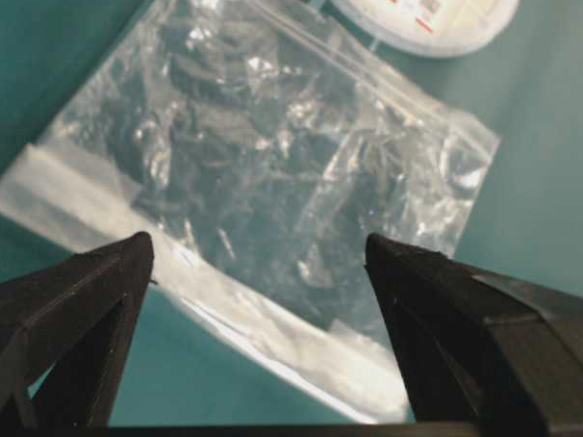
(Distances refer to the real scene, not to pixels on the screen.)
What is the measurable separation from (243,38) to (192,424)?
21.4 centimetres

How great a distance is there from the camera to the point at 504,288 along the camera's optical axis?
0.10 metres

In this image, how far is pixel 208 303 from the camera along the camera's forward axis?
0.30 meters

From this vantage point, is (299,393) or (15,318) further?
(299,393)

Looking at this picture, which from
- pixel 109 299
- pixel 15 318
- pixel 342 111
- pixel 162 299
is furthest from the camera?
pixel 342 111

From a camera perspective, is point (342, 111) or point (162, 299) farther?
point (342, 111)

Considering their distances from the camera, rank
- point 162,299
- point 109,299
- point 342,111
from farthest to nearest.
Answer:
point 342,111, point 162,299, point 109,299

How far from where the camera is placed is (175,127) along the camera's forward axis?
323 millimetres

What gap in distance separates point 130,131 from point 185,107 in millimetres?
33

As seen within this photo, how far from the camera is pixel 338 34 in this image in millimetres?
382

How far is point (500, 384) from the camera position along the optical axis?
0.266ft

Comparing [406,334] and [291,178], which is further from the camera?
[291,178]

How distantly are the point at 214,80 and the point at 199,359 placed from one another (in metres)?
0.15

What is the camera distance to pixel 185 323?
0.30 metres

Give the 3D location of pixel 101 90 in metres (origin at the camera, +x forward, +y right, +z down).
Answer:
(0.315, -0.098, -0.066)

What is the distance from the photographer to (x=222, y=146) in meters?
0.33

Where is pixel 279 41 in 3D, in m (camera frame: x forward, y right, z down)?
(0.364, -0.007, -0.105)

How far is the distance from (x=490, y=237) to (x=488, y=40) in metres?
0.14

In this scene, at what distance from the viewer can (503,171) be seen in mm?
400

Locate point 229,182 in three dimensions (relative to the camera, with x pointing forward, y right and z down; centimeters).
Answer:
(32.6, -3.3, -1.9)

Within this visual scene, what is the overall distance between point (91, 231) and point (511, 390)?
246 mm

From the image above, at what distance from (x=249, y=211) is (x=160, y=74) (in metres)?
0.09

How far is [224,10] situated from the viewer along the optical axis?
35.6 centimetres
